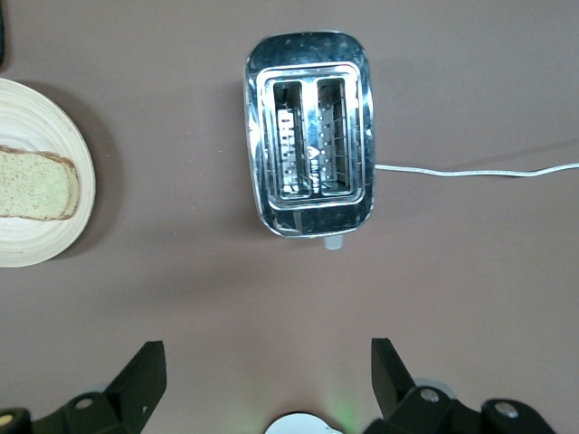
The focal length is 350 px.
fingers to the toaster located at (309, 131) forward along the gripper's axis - 28 cm
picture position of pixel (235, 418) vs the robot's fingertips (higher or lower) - lower
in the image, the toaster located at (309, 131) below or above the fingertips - above
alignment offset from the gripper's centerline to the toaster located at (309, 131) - 4 cm right and 13 cm up
